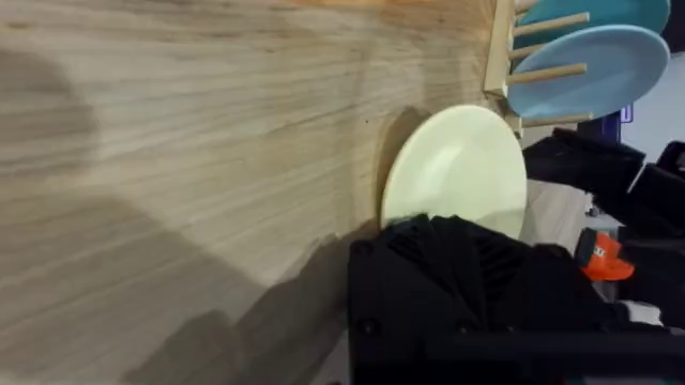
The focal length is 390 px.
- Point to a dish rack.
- (x=548, y=74)
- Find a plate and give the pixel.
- (x=455, y=170)
